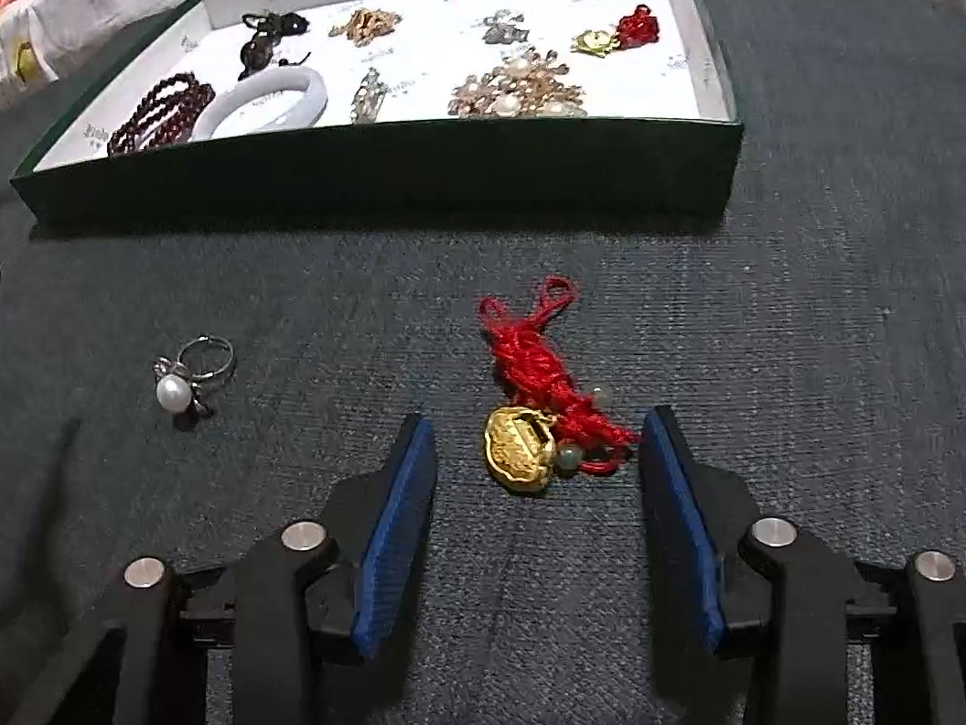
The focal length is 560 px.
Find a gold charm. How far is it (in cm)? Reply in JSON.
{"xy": [519, 436], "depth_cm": 12.3}
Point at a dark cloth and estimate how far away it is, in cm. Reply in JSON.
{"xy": [960, 320], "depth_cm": 13.7}
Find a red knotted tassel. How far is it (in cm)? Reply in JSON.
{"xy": [533, 374], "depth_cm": 13.0}
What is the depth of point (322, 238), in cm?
17.8
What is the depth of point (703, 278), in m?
0.16
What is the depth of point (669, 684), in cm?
9.1
